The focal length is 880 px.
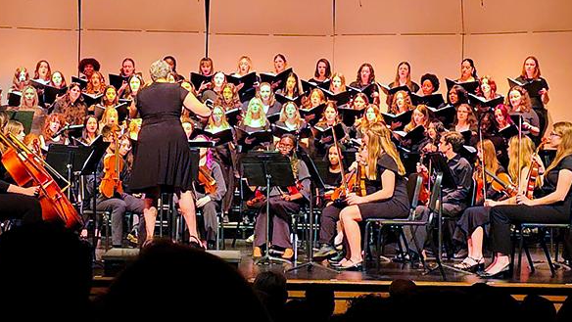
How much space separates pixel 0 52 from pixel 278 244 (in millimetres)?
5523

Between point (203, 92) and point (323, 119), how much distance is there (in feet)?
5.00

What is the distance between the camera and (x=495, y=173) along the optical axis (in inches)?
317

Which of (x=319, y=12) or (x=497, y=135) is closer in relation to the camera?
(x=497, y=135)

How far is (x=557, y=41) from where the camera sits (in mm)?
11280

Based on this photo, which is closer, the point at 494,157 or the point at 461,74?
the point at 494,157

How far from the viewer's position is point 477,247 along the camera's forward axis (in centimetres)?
710

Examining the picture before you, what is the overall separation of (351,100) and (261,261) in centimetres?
334

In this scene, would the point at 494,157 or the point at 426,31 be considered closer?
the point at 494,157

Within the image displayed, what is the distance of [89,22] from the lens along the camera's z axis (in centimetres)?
1181

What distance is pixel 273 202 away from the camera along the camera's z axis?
808cm

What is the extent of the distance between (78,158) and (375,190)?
253 centimetres

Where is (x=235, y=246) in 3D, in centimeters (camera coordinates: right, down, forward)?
(-54, 91, 933)

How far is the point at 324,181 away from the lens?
24.5 ft

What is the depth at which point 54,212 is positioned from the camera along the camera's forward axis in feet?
21.0

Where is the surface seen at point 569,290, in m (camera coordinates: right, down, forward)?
(1.75, 0.80, 5.56)

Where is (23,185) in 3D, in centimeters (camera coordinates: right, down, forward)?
(-197, 19, 652)

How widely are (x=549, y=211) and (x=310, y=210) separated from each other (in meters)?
1.76

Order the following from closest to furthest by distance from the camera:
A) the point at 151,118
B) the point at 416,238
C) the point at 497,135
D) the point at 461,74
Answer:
the point at 151,118, the point at 416,238, the point at 497,135, the point at 461,74

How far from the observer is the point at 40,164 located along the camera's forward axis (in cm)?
651

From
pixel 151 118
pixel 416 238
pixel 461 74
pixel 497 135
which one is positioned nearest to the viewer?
pixel 151 118

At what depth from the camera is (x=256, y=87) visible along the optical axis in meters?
10.2

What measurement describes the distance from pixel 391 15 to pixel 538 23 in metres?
1.87
